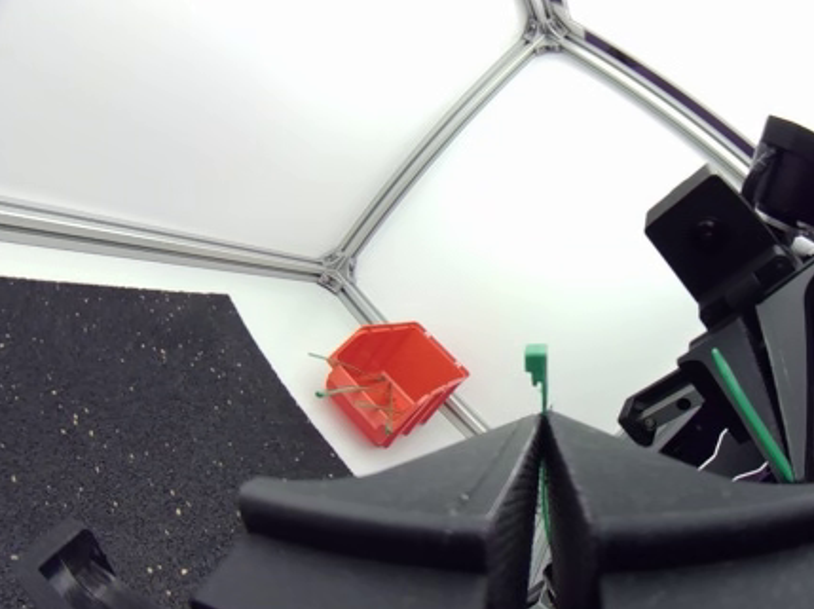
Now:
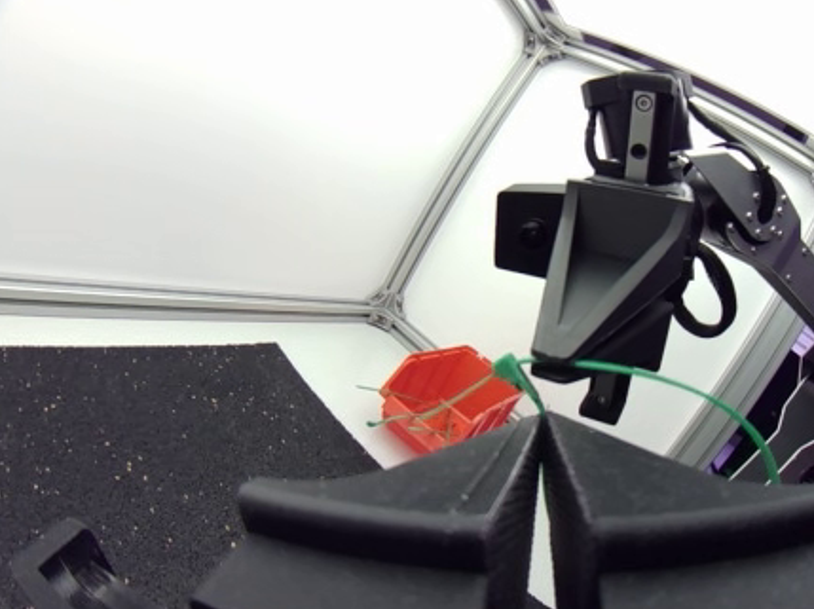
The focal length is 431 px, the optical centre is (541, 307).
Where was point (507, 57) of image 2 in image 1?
[507, 40]
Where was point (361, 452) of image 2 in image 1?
[304, 420]
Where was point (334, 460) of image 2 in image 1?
[278, 426]
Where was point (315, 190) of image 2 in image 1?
[290, 142]
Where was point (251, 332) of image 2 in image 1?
[202, 281]
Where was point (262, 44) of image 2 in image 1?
out of view
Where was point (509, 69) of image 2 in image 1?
[505, 51]
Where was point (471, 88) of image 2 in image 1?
[463, 63]
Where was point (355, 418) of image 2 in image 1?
[303, 386]
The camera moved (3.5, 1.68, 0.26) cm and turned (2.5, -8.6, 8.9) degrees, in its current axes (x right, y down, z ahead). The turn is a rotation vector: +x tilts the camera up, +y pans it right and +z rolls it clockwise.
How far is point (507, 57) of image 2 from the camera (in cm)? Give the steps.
Match in image 1: (507, 40)
Lens distortion: too large to triangulate
Depth ≈ 84.8 cm
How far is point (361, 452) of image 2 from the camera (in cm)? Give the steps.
Match in image 1: (304, 420)
Lens distortion: too large to triangulate
Depth ≈ 51.4 cm
